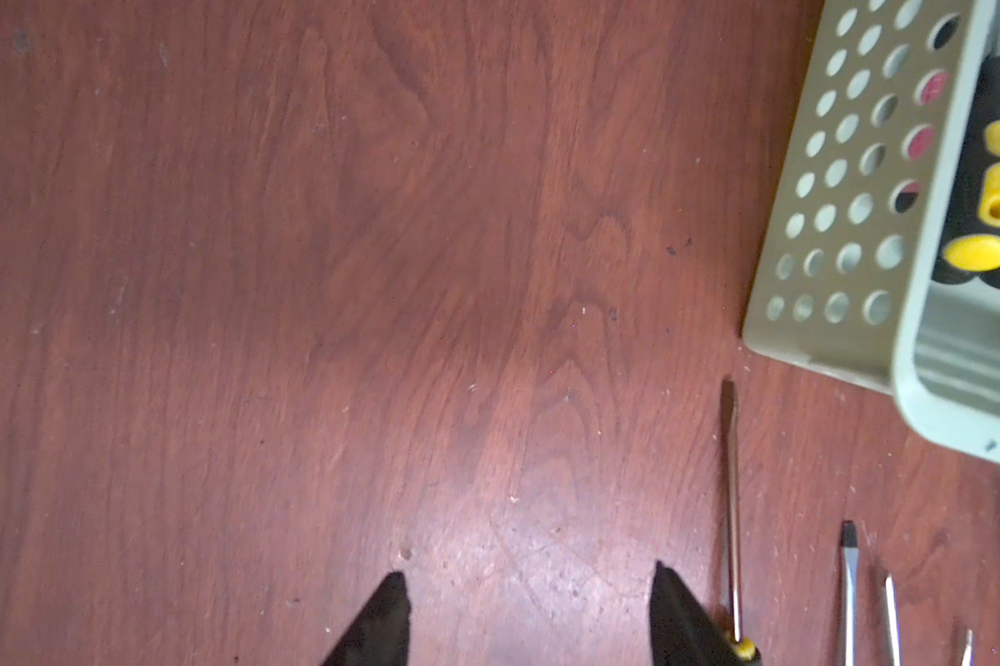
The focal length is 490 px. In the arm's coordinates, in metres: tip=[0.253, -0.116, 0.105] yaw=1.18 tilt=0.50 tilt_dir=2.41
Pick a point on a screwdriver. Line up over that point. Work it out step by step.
Screwdriver: at (730, 447)
Spot straight below the gripper: (493, 445)
Offset right in the picture ~ 0.096 m
Offset up in the picture ~ -0.004 m
Picture right, in the arm's axes = (cos(yaw), sin(yaw)) = (cos(1.18), sin(1.18)) = (0.381, 0.925)
Picture up, in the arm's axes = (-sin(yaw), cos(yaw)) = (-0.925, 0.381)
Move = offset right * picture right + offset up * picture up = 0.096 * (0.381, 0.925) + (-0.004) * (-0.925, 0.381) = (0.040, 0.087) m
Target = tip + move = (0.253, -0.116) + (0.040, 0.087) = (0.293, -0.029) m
Length of the move = sqrt(0.040**2 + 0.087**2) = 0.096 m
Lined up before moving (within 0.02 m)? 0.096 >= 0.02, so no
